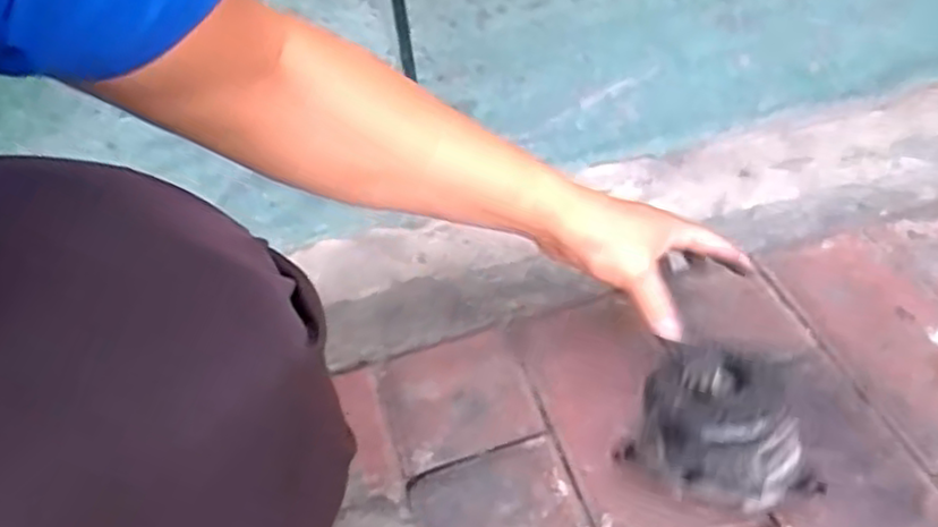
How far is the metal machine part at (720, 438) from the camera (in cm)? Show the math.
Endpoints: (616, 454), (806, 455)
Actual span ≈ 12.1 cm
Span in pixels = sqrt((806 - 616)^2 + (455 - 454)^2) = 190 px
Focal length ≈ 760 px
Depth = focal length * actual span / span in pixels = 760 * 12.1 / 190 = 48.4 cm
